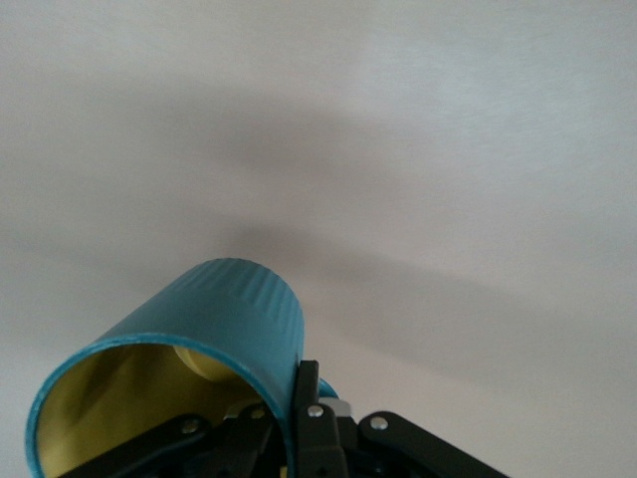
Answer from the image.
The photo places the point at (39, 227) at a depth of 31 cm.
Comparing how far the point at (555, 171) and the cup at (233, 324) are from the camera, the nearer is the cup at (233, 324).
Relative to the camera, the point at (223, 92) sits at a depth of 26 cm.
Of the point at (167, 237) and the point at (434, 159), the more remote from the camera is the point at (167, 237).
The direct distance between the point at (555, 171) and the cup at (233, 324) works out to 23 cm.
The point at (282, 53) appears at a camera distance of 25 cm.
